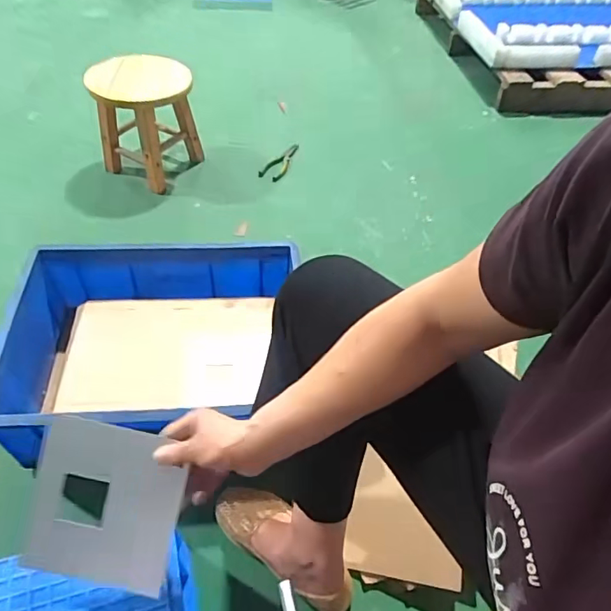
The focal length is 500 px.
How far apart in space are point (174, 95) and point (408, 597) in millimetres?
1224

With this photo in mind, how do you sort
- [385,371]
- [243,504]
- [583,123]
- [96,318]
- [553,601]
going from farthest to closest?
[583,123] > [96,318] > [243,504] > [385,371] > [553,601]

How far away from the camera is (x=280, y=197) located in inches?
57.86

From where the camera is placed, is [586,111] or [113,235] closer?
[113,235]

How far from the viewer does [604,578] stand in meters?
0.203

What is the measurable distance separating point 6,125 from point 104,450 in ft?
4.990

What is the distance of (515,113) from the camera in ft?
6.270

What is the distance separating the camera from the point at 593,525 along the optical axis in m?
0.211

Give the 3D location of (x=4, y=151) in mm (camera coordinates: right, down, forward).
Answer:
(-1038, -532, 1744)

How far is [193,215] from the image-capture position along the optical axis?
1430 millimetres

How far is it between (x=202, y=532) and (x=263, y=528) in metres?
0.110

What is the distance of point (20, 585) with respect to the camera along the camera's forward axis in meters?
0.587

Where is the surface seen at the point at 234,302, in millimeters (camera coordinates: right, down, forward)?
(-138, -6, 985)

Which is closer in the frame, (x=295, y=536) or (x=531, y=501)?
(x=531, y=501)

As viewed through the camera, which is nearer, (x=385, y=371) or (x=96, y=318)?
(x=385, y=371)

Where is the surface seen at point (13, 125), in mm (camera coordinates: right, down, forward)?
(-1016, -624, 1755)

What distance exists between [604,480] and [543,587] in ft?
0.195

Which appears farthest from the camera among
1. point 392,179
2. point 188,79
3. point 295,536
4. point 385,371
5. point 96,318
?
point 392,179

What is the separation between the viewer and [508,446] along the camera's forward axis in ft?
0.912

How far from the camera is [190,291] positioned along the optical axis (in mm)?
1015

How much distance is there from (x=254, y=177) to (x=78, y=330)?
2.512 ft

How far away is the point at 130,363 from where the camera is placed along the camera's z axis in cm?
98.1

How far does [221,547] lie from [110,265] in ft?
1.779
